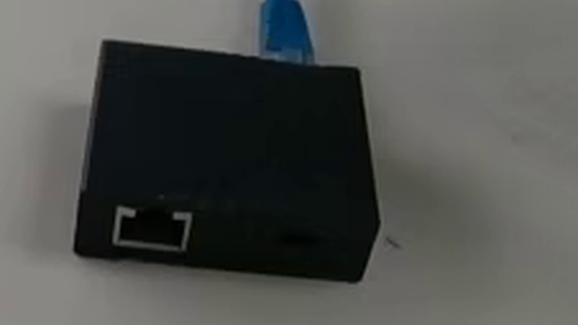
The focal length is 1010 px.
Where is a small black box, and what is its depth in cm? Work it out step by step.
Position in the image: (228, 157)
Edge pixels: (88, 147), (373, 177)
Size in pixels = sqrt((373 - 88)^2 + (177 - 147)^2) = 287 px
True size ≈ 5.4 cm
Distance from the camera = focal length * true size / size in pixels = 1010 * 5.4 / 287 = 19.0 cm
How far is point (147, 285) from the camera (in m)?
0.188
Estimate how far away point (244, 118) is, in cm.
19.8
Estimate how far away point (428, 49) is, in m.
0.244
